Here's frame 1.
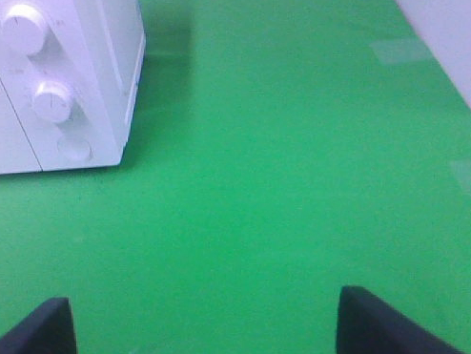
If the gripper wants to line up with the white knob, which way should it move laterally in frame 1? Left
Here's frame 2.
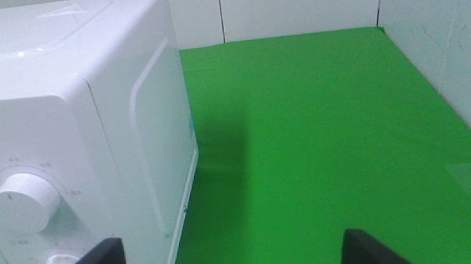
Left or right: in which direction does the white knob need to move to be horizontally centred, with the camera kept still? Right
